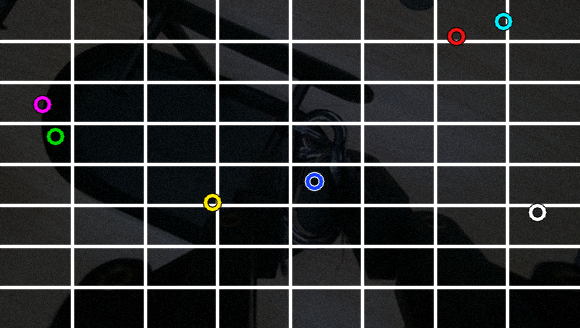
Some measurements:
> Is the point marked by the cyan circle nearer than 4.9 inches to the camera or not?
no
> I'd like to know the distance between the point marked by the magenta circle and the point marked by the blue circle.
11.1 inches
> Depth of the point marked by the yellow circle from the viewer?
11.9 inches
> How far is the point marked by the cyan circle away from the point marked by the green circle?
18.9 inches
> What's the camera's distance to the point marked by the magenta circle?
11.6 inches
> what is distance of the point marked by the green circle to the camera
11.9 inches
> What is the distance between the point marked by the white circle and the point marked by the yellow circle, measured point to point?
12.8 inches
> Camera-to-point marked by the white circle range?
11.6 inches
